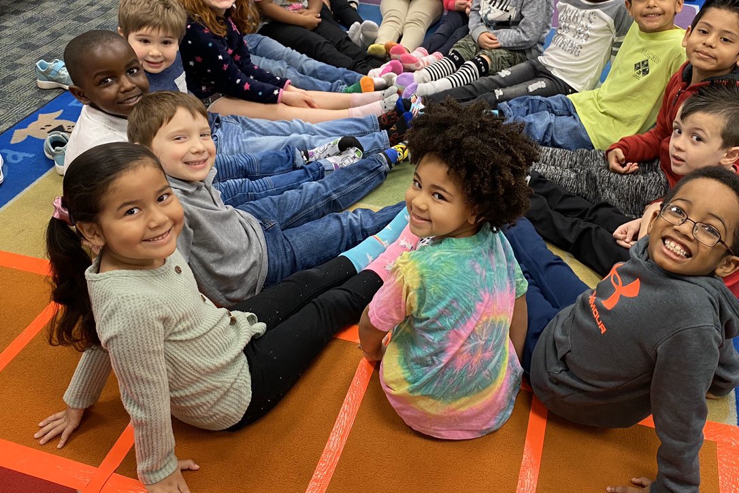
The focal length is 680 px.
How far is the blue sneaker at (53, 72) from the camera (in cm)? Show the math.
Opposite edges: (36, 77), (70, 77)
Physical span across the view ≈ 16.4 cm
Span in the image = 70 - 36 = 34 px
Depth = focal length * physical span / span in the image = 680 * 16.4 / 34 = 328.0 cm
